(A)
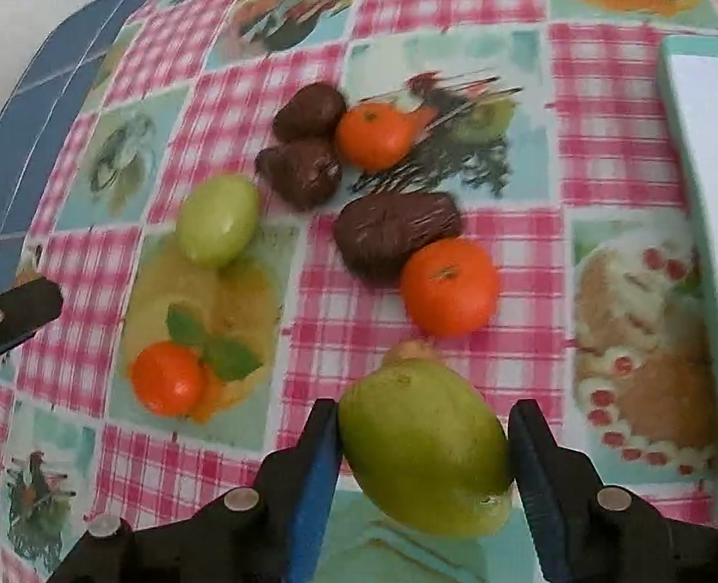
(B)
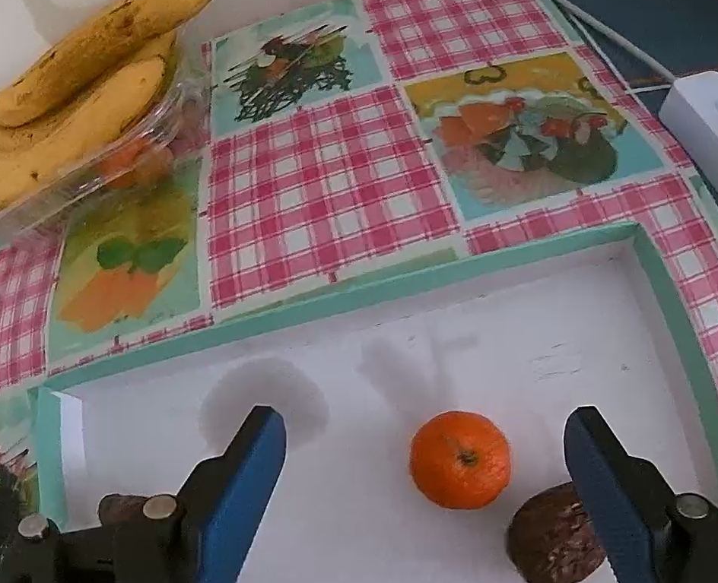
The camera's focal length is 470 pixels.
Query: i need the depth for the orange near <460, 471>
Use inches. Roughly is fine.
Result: about 6 inches
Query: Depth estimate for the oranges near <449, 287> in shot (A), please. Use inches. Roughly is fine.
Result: about 7 inches
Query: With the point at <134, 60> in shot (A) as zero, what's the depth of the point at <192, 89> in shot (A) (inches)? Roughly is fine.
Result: about -2 inches
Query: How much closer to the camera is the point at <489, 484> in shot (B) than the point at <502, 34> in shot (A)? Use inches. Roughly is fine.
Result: 3 inches
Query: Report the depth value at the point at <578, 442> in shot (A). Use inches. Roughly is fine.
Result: about 6 inches
